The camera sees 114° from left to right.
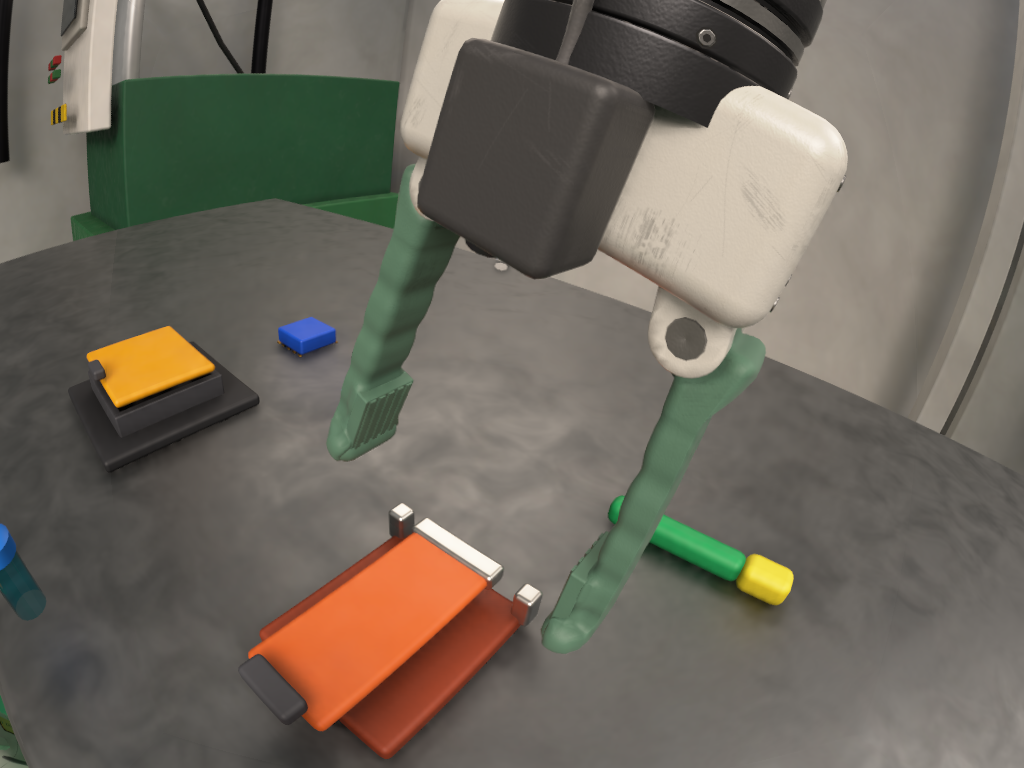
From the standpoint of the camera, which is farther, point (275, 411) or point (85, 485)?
point (275, 411)

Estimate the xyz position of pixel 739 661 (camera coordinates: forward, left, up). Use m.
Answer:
(0.268, -0.142, -0.173)

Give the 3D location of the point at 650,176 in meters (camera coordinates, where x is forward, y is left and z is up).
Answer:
(0.087, -0.025, 0.038)

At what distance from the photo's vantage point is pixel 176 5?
1.580m

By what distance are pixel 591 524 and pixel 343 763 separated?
239 millimetres

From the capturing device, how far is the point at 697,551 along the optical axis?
1.084 feet

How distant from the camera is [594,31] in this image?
0.072m

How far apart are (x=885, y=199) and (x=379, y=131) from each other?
2.178 m

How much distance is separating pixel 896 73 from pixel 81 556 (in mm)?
2647

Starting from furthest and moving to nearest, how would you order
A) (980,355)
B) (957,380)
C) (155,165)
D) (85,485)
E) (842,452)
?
(980,355), (957,380), (155,165), (842,452), (85,485)

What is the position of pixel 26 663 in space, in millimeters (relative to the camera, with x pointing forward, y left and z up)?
(172, 283, -163)

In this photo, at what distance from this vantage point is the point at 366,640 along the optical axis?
0.222 metres

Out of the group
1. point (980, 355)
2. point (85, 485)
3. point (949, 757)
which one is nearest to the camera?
point (949, 757)

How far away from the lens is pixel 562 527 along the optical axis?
0.362 meters

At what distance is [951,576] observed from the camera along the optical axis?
1.082 feet

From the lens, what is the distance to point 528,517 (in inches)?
14.46

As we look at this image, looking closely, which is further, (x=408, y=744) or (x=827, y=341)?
(x=827, y=341)

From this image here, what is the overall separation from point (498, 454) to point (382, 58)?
3.205 meters

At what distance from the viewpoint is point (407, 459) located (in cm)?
40.7

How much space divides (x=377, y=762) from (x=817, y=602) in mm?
313

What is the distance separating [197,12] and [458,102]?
2.790 metres

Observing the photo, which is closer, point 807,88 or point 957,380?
point 957,380

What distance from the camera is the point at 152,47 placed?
160.2 cm
